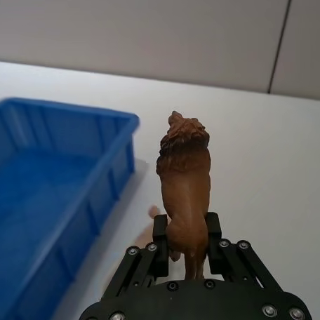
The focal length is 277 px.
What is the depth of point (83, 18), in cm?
53.9
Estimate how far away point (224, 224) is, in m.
0.289
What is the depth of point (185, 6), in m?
0.483
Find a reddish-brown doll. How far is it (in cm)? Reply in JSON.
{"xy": [183, 187], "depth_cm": 15.9}
